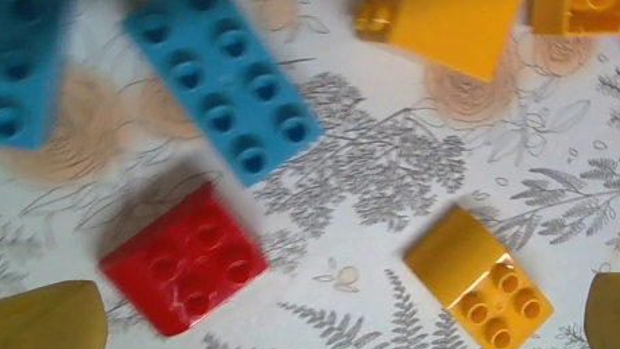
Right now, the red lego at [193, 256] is 8.7 cm from the gripper tips.
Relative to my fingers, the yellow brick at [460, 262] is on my right.
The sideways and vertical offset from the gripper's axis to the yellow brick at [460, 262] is 4.5 cm to the right and 6.5 cm down.
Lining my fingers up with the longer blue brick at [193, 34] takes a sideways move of 4.4 cm to the left.
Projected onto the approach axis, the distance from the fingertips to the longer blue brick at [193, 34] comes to 7.9 cm.
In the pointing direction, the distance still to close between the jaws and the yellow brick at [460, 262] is 8.2 cm.
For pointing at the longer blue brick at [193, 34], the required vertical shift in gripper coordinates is up.
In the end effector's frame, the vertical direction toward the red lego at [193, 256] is down.
